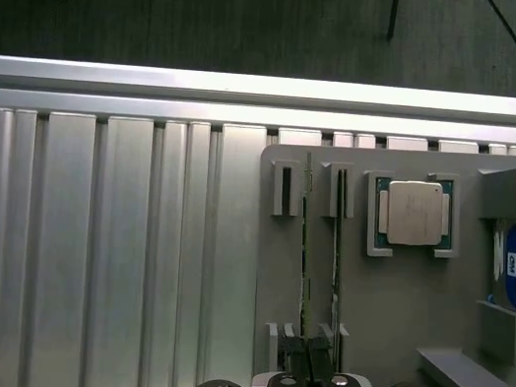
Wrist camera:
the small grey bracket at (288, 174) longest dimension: 1.4 inches
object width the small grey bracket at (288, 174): 0.7 inches
